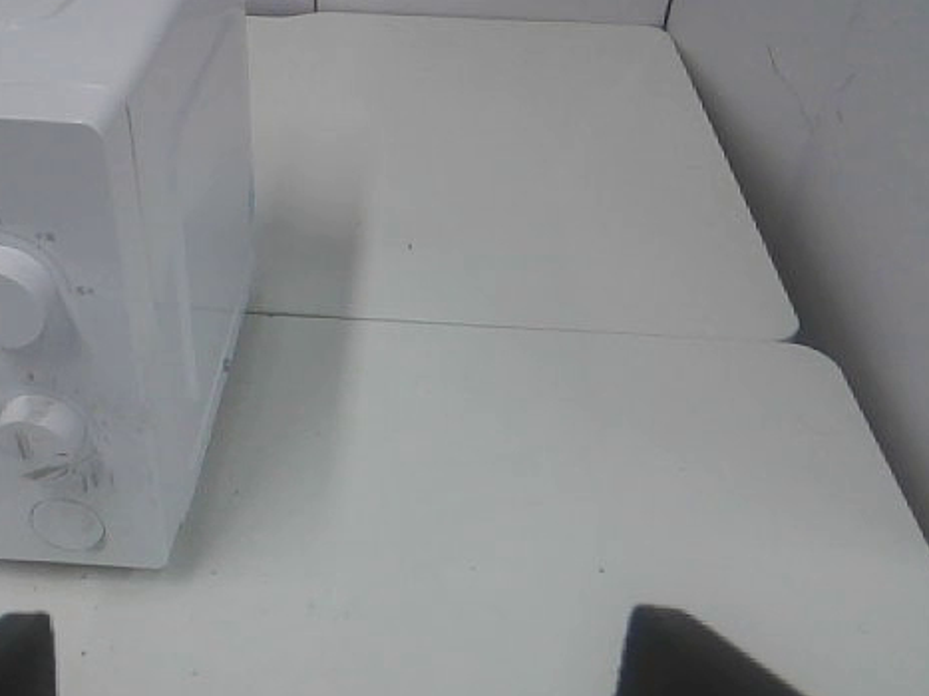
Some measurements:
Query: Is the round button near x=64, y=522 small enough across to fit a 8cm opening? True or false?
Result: true
